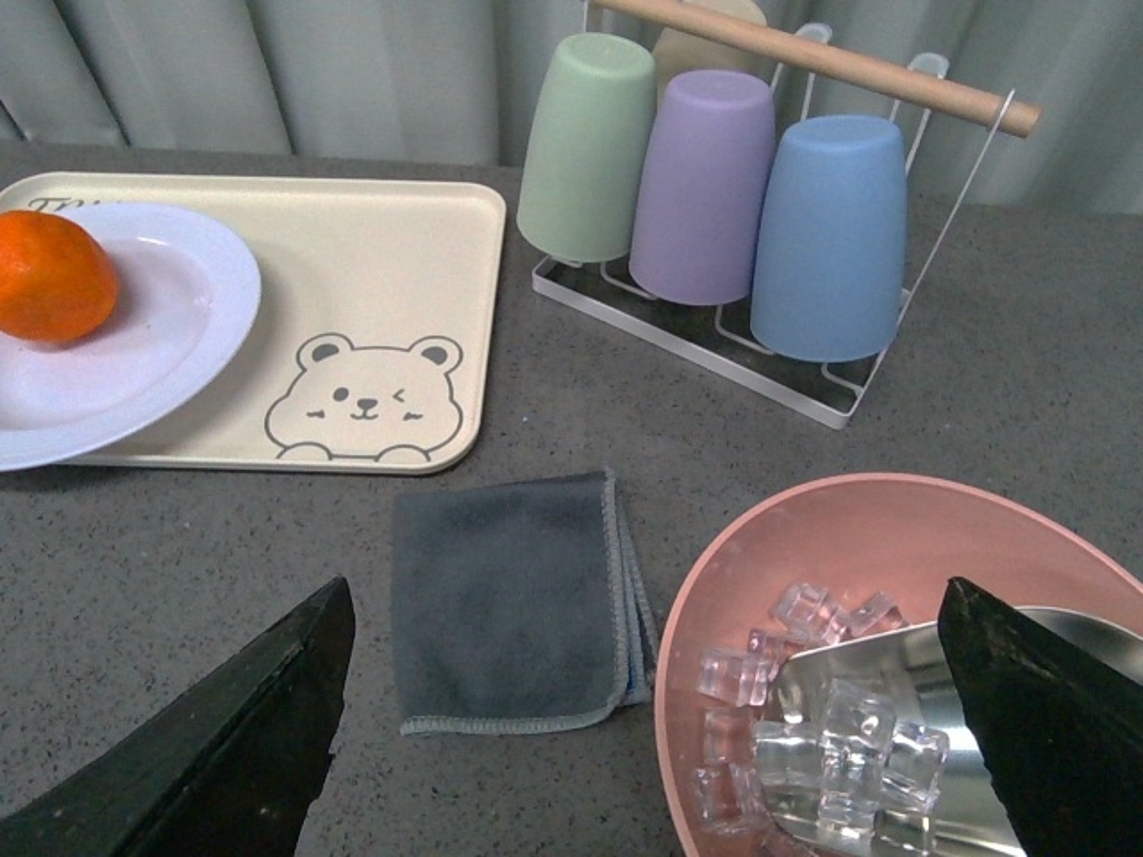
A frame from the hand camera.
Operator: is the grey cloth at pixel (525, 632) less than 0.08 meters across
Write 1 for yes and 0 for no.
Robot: 0
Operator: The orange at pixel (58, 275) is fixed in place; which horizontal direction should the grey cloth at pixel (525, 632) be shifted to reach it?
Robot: left
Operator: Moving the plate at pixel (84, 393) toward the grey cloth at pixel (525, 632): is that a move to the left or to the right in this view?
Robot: right
